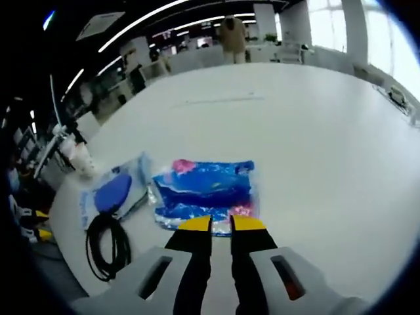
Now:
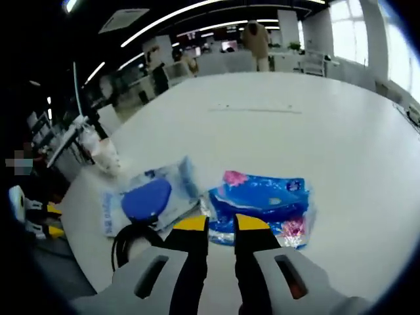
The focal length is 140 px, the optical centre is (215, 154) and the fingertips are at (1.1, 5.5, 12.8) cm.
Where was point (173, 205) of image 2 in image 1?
[131, 195]
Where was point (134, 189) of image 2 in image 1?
[103, 185]
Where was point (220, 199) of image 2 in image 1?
[163, 185]
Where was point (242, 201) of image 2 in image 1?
[184, 186]
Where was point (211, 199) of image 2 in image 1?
[157, 186]
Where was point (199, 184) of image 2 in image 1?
[150, 174]
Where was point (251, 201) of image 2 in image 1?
[194, 186]
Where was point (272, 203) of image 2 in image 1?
[212, 187]
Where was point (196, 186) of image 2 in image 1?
[147, 175]
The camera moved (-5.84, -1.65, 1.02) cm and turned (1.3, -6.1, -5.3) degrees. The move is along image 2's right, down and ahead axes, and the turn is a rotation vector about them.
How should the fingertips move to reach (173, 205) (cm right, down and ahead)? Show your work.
In image 1: (131, 195)
Lens distortion: too large to triangulate
Estimated depth ≈ 18.9 cm
Right of the camera ≈ -6.2 cm
Down from the camera ≈ 7.6 cm
From the fingertips = (right, down, depth) − fingertips = (-6.2, 7.6, 18.9) − (1.1, 5.5, 12.8) = (-7.3, 2.1, 6.1) cm
Between the fingers? no
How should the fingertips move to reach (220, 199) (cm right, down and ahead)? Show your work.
In image 1: (163, 185)
Lens distortion: too large to triangulate
Estimated depth ≈ 16.3 cm
Right of the camera ≈ 0.6 cm
Down from the camera ≈ 5.4 cm
From the fingertips = (right, down, depth) − fingertips = (0.6, 5.4, 16.3) − (1.1, 5.5, 12.8) = (-0.5, -0.1, 3.5) cm
Between the fingers? no
